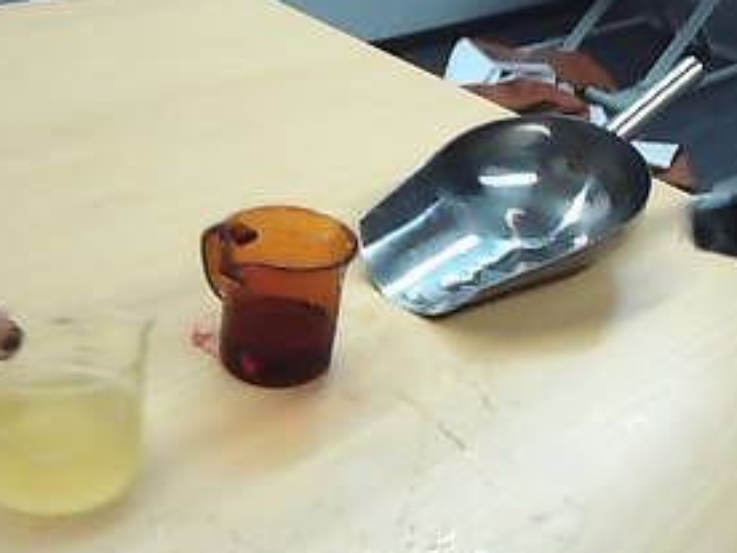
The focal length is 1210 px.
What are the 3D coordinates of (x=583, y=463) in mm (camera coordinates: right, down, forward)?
(91, 80, 511)

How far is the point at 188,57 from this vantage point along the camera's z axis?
0.854m

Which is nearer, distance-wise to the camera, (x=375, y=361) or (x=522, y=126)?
(x=375, y=361)

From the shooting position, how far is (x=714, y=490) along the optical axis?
50.5 cm

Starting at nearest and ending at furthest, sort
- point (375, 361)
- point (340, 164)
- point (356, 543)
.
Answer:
point (356, 543) < point (375, 361) < point (340, 164)

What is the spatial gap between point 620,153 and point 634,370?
5.90 inches

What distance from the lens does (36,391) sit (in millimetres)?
476

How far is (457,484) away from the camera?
49.3cm

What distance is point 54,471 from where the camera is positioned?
453mm

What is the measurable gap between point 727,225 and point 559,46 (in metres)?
3.044

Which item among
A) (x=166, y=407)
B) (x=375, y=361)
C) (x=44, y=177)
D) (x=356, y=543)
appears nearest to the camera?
(x=356, y=543)

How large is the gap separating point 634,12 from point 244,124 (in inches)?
120.82

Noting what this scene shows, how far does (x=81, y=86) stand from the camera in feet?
2.575

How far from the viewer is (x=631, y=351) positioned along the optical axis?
0.593 m

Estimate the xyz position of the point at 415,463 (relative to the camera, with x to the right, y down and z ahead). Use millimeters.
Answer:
(19, 77, 500)

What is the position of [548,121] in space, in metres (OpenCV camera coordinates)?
(0.104, -0.090, 0.694)

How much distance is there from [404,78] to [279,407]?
40.7 centimetres

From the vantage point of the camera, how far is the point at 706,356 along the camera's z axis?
0.598m

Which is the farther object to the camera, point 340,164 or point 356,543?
point 340,164

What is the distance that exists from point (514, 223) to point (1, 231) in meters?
0.263

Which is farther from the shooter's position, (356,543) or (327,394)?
(327,394)

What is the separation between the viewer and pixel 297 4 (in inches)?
109.06

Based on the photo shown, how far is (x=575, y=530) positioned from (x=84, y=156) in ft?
1.217
